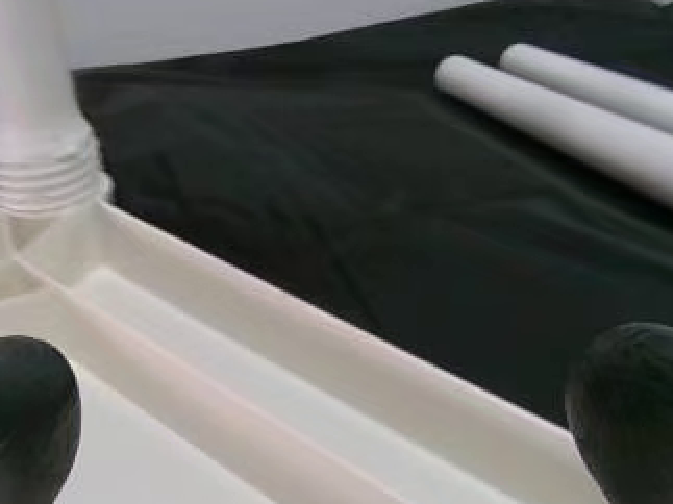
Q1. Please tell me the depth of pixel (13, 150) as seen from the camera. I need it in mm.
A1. About 327 mm.

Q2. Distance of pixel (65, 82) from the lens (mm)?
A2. It's roughly 335 mm from the lens.

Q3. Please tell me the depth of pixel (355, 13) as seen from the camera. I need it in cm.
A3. Depth: 65.8 cm.

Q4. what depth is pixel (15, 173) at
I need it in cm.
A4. 33.0 cm or so.

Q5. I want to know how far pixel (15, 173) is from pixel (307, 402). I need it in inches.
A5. Around 5.7 in.

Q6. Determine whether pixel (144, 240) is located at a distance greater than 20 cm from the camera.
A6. Yes.

